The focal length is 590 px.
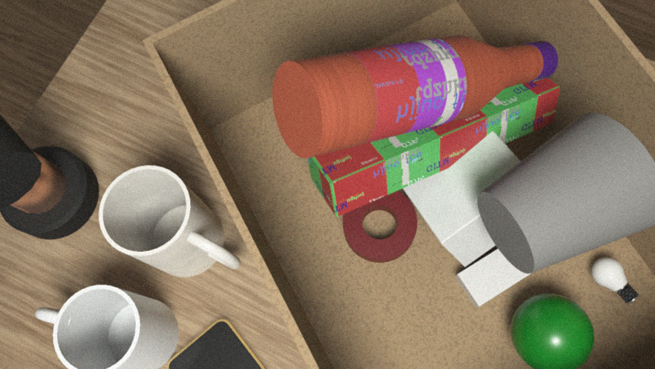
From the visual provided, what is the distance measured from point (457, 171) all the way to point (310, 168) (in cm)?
11.7

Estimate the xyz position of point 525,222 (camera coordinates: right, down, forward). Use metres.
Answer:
(0.124, 0.024, 0.370)

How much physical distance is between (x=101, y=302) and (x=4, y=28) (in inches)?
51.49

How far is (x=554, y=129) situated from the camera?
0.562m

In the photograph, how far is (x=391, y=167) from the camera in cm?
44.6

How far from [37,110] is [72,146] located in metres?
0.060

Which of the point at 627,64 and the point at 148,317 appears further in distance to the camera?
the point at 148,317

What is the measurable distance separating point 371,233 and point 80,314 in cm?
26.0

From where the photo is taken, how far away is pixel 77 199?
548mm

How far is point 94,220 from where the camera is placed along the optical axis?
578 millimetres

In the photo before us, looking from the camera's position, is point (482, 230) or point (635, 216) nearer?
point (635, 216)

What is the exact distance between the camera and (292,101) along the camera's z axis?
0.363m

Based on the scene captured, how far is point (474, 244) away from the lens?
48.1 cm

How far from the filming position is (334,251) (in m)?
0.551

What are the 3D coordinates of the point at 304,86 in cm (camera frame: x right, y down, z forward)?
(-1.4, -5.7, 34.7)

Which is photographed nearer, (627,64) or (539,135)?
(627,64)

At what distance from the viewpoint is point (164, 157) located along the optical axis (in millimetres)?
592
